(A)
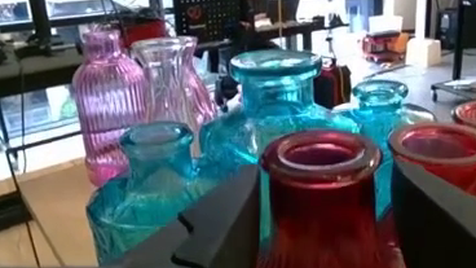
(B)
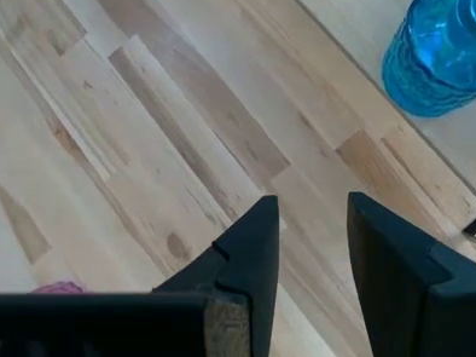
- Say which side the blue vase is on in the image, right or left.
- right
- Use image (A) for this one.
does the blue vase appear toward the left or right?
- left
